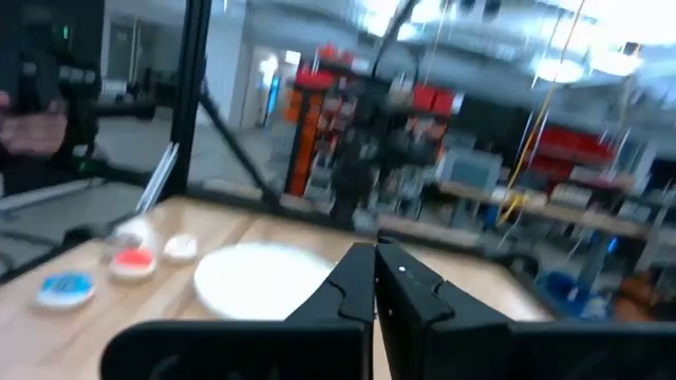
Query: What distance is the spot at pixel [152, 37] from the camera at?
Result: 153.5 inches
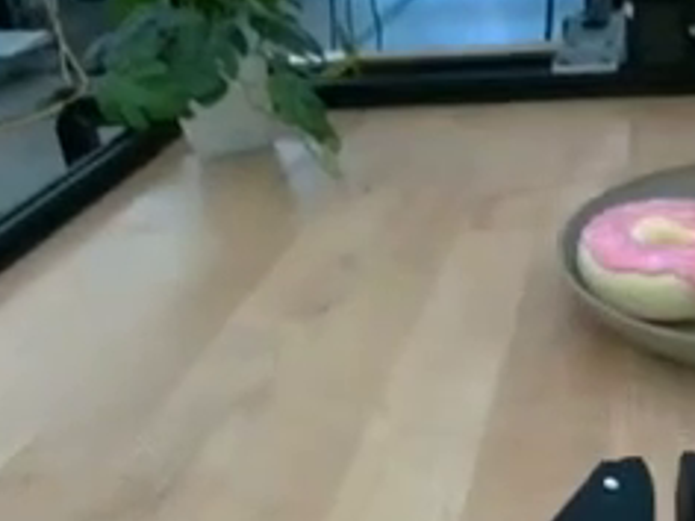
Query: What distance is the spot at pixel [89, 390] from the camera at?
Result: 17.6 inches
